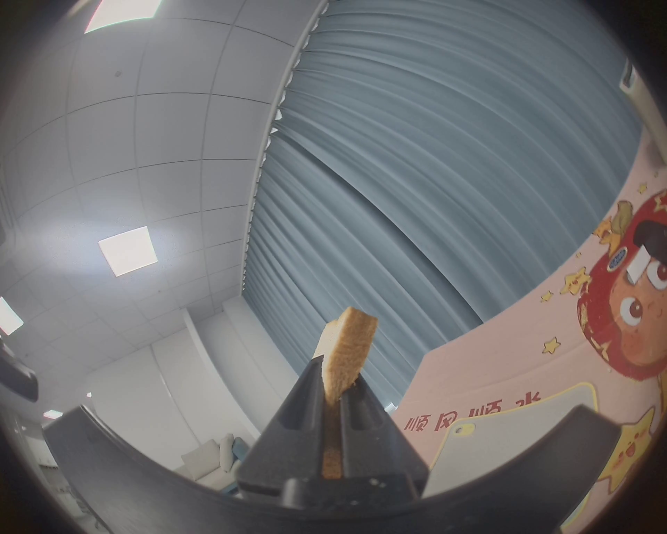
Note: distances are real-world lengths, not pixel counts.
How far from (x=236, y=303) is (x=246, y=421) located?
84.98 inches

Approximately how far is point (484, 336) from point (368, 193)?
0.938 meters

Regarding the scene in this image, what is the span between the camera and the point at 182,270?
1.981m

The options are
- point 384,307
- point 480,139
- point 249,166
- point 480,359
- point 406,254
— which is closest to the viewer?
point 480,359

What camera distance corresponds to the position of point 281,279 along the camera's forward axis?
6.988 ft

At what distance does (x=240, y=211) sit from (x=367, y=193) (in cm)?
172.3

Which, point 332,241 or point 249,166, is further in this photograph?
point 249,166

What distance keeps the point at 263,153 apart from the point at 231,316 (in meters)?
2.908

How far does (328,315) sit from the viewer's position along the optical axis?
1.734 m

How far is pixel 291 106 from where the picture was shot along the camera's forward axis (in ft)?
4.021

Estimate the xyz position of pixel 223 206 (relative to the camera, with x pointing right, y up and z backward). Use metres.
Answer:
(-1.271, 0.694, -1.827)

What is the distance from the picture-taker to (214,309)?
314.1 cm

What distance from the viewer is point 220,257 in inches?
93.31

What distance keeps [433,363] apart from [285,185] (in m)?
1.709

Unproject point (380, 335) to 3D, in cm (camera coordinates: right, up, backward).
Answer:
(37.6, -55.9, -138.9)

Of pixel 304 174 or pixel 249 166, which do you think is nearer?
pixel 304 174

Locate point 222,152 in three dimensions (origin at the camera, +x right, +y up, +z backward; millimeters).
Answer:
(-1051, 1083, -1360)

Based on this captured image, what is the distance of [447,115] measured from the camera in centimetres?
63.2

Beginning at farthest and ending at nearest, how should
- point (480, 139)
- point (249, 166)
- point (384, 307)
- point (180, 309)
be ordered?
point (180, 309)
point (249, 166)
point (384, 307)
point (480, 139)

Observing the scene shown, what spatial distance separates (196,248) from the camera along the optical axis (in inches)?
76.60

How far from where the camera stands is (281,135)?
4.642 ft

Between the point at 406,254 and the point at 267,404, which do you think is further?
the point at 267,404

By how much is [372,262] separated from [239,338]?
303.5 cm
